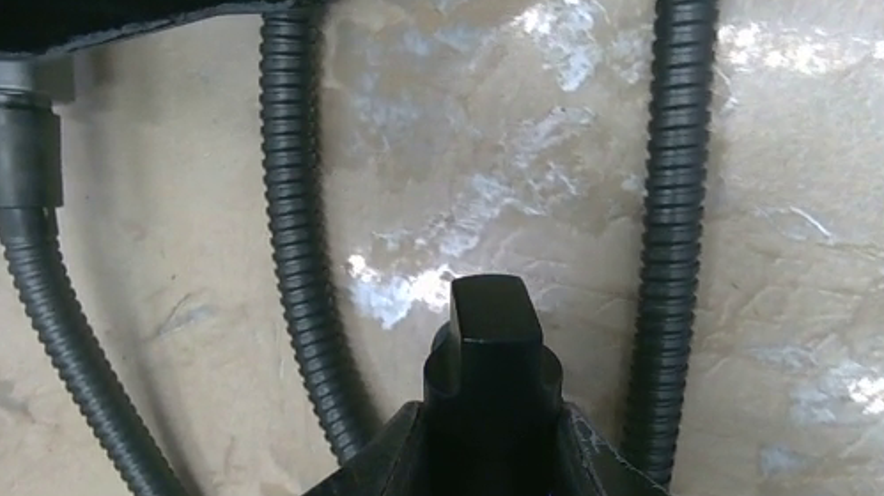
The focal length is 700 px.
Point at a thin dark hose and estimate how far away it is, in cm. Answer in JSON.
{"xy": [681, 68], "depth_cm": 14.6}
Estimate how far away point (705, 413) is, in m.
0.173
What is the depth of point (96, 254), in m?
0.221
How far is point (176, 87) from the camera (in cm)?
19.7
